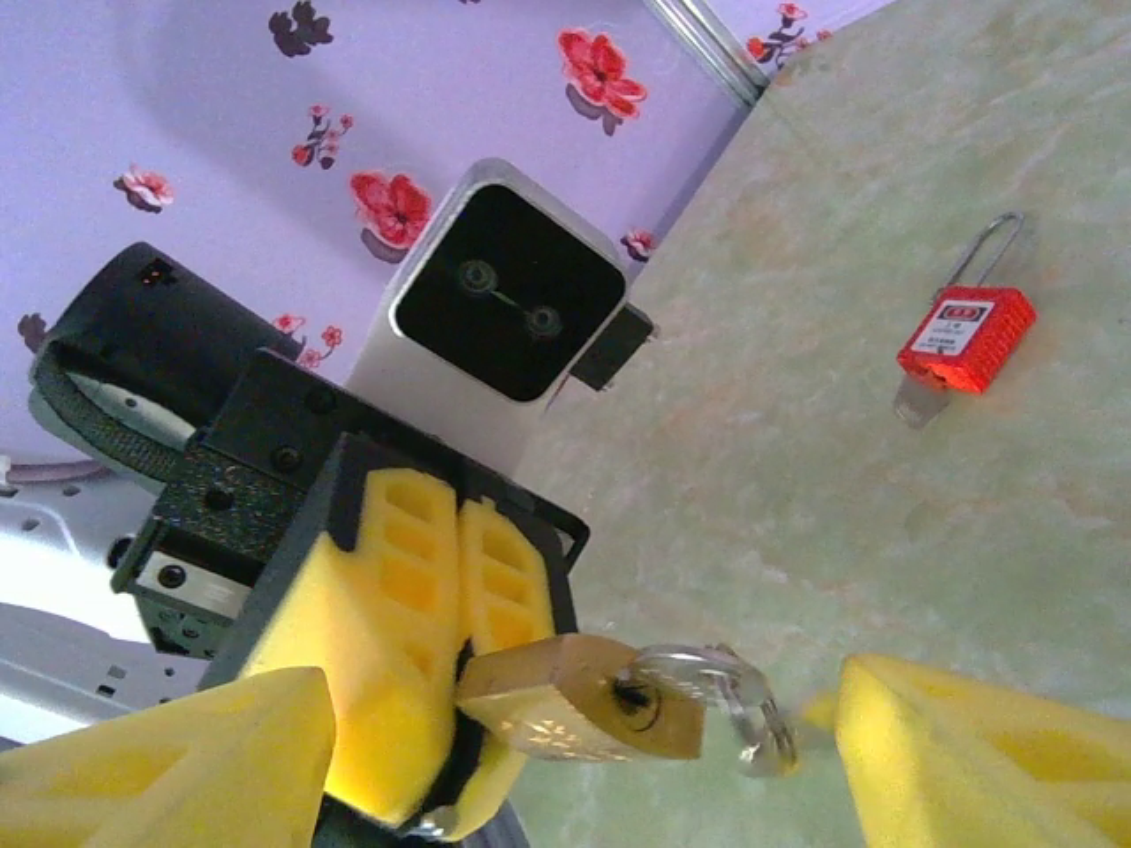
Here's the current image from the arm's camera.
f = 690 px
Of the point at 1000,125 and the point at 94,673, the point at 94,673 is higher.
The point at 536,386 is 19.5cm above the work surface.
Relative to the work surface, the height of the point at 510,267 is 21.8cm.
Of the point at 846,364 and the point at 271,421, the point at 846,364 is lower.
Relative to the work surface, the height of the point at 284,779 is 21.9cm.
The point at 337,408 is 22.9cm above the work surface.
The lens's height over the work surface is 24.9cm.
